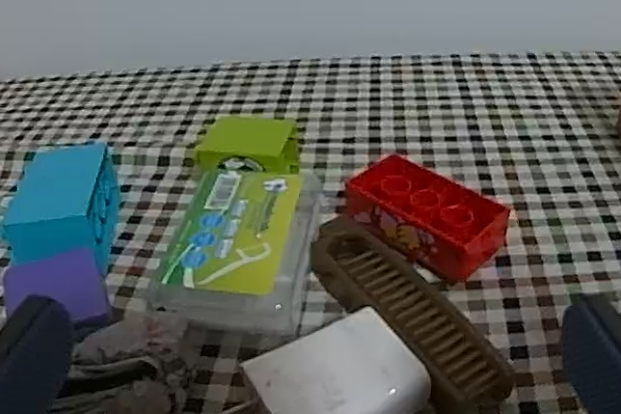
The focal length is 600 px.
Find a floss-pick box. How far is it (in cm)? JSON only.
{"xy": [238, 255], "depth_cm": 22.2}
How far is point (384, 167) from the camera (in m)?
0.269
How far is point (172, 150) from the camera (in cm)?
34.1
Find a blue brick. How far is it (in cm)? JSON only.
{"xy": [60, 207], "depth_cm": 24.1}
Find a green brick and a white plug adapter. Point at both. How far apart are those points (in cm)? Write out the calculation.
Green brick: at (246, 144), depth: about 28.4 cm
White plug adapter: at (340, 385), depth: about 16.8 cm
Offset across the image: about 8.1 cm
Depth offset = 28.4 - 16.8 = 11.6 cm
Total distance = sqrt(offset across the image^2 + depth offset^2) = sqrt(8.1^2 + 11.6^2) = 14.1 cm
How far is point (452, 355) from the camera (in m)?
0.181
